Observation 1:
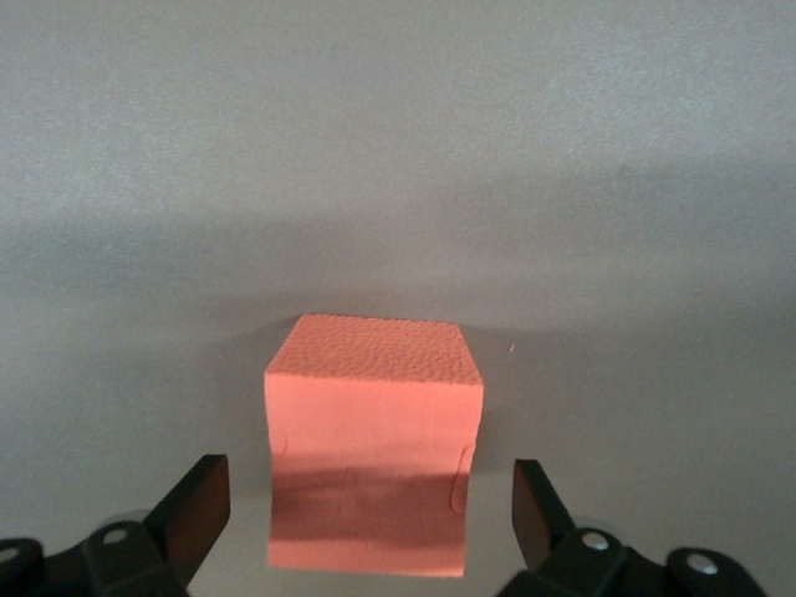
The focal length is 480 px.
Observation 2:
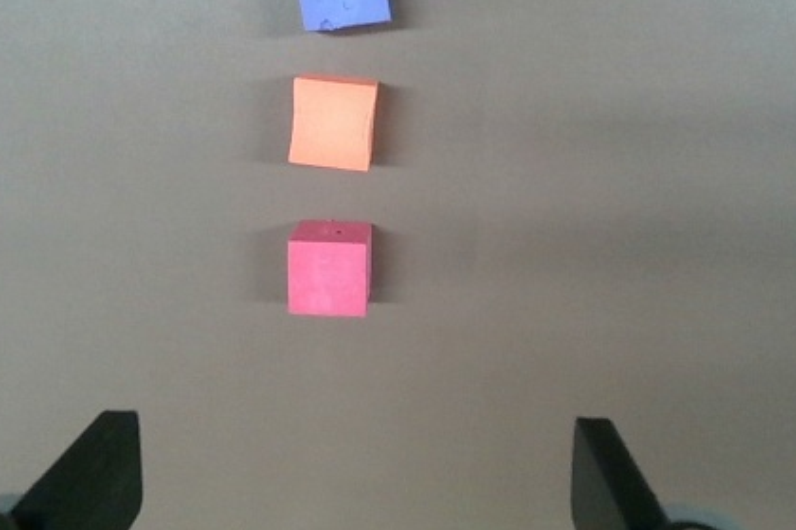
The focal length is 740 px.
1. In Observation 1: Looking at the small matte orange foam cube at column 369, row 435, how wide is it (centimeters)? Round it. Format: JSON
{"value_cm": 5}
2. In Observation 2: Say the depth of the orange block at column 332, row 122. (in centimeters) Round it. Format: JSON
{"value_cm": 54}
